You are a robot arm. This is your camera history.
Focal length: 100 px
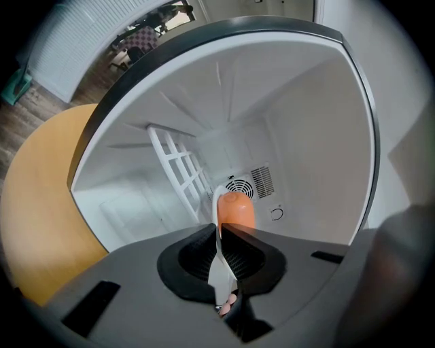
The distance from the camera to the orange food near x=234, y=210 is 117 mm.
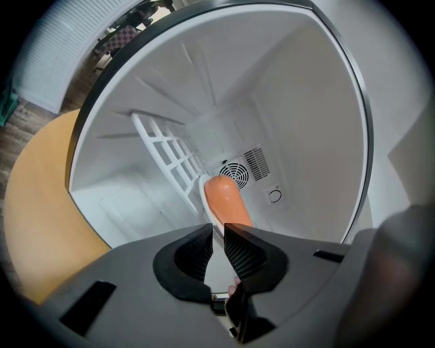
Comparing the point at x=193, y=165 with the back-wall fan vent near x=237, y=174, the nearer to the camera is the point at x=193, y=165.
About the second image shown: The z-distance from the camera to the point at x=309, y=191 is 166 mm.
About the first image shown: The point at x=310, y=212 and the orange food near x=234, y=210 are 183 mm apart.
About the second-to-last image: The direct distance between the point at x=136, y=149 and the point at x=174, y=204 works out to 224 mm.
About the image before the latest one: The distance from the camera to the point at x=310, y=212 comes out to 162 mm.
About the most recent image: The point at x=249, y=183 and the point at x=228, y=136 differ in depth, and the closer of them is the point at x=228, y=136.
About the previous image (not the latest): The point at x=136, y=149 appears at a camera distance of 116 mm.
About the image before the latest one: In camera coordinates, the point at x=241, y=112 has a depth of 161 mm.
